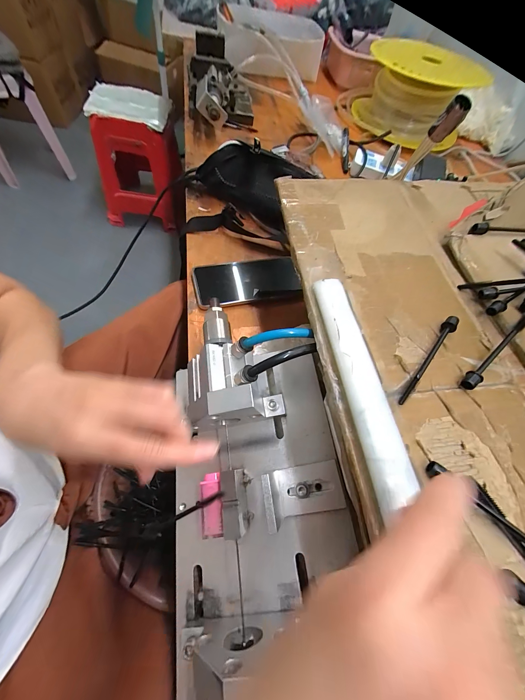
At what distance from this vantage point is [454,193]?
0.337 m

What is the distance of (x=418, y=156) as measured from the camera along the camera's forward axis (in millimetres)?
324

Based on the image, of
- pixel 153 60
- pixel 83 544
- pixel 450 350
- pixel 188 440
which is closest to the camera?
pixel 188 440

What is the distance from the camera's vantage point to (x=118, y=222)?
1.436 metres

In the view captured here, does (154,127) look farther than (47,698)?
Yes

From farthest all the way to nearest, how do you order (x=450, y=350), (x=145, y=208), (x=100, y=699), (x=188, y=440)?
(x=145, y=208), (x=100, y=699), (x=450, y=350), (x=188, y=440)

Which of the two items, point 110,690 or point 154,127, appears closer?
point 110,690

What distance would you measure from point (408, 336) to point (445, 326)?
0.110ft

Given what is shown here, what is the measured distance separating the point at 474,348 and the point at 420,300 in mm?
59

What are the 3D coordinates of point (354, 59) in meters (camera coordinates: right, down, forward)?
(0.254, -0.802, 0.709)

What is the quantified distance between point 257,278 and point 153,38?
6.996ft

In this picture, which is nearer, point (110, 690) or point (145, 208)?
point (110, 690)

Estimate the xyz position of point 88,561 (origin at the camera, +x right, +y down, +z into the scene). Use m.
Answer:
(-0.233, 0.284, 0.344)

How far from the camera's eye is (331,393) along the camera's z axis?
18.9 centimetres

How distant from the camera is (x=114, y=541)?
0.368 m

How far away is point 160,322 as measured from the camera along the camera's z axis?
444mm

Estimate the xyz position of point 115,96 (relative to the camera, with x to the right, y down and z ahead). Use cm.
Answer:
(-64.7, -111.6, 112.9)

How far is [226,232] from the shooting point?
1.455 ft

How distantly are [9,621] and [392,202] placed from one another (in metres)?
0.620

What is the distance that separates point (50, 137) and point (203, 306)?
195.6 cm

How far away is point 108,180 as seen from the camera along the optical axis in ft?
4.179

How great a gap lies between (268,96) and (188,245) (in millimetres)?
621

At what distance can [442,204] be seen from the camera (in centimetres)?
32.5
